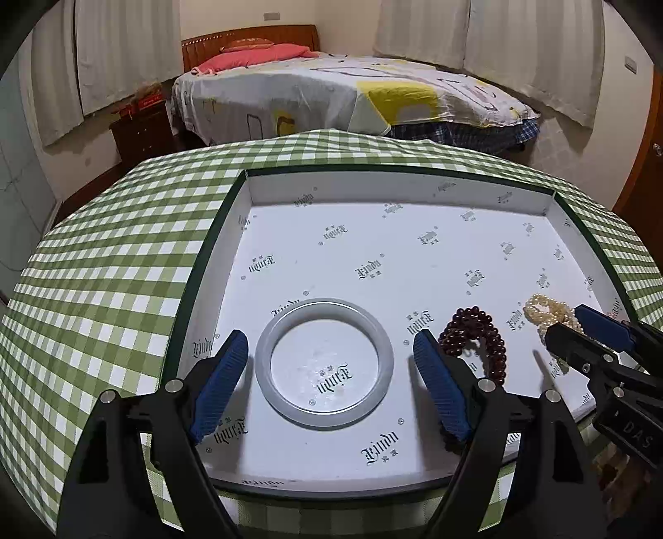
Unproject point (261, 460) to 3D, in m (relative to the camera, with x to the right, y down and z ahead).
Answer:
(-0.032, 0.088, 0.089)

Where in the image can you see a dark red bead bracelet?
[470, 311]

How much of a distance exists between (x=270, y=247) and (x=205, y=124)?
4.105ft

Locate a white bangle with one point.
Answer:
(325,306)

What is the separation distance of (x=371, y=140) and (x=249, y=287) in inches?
11.55

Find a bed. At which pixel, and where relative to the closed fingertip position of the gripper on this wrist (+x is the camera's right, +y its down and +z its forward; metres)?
(352, 99), offset (0.034, -0.309, 0.222)

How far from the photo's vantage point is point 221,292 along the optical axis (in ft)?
0.482

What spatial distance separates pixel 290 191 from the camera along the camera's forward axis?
0.208 m

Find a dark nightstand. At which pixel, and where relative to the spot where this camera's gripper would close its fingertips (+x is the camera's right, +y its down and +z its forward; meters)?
[141, 128], offset (-1.353, -1.020, 1.097)

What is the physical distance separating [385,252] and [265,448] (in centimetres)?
14.2

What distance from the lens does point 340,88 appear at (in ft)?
1.177

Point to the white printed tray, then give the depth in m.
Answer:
(373, 186), 0.206 m

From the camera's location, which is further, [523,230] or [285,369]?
[523,230]

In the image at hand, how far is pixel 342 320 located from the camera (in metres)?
0.140

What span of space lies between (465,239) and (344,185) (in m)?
0.109

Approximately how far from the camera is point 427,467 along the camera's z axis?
86 mm

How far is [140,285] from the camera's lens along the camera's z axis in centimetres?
15.7

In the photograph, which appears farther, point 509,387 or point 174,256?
point 174,256

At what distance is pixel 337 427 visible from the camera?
0.335 feet

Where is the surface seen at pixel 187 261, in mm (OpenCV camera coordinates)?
(-109, -5, 173)

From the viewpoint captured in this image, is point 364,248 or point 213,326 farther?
point 364,248

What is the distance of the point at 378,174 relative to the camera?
198 mm
